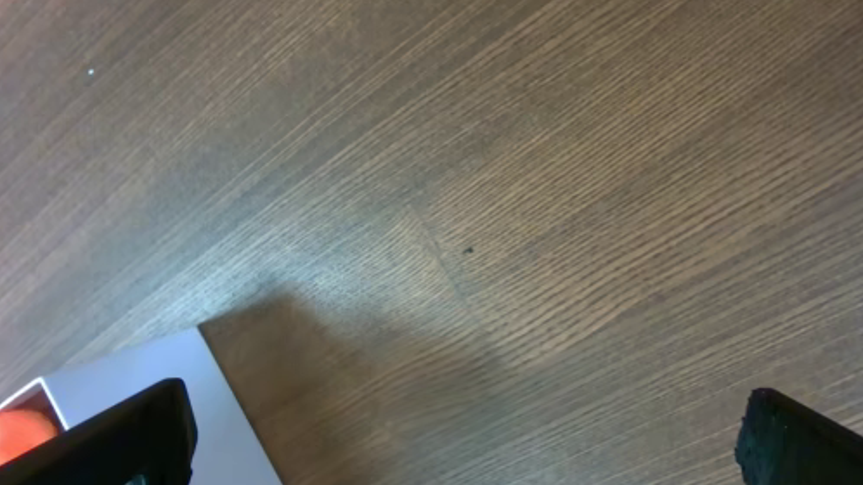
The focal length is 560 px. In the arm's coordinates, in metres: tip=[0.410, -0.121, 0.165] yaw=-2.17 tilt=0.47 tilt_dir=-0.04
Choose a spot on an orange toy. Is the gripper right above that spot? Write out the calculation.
Orange toy: at (14, 430)
Where the gripper would land: (577, 265)
Error right in the image ≈ -0.263 m
Error up in the image ≈ -0.083 m
Image right, in the arm's axes = (cos(yaw), sin(yaw)) = (cos(-2.17), sin(-2.17)) = (-0.564, -0.826)
Image up, in the arm's axes = (-sin(yaw), cos(yaw)) = (0.826, -0.564)
Move = error right · image right + error up · image up = -0.263 · (-0.564, -0.826) + (-0.083) · (0.826, -0.564) = (0.080, 0.264) m
Target = tip + move = (0.410, -0.121) + (0.080, 0.264) = (0.490, 0.143) m
Distance to move = √(0.080² + 0.264²) = 0.276 m
Lined up (within 0.02 m)? 0.276 ≥ 0.02, so no
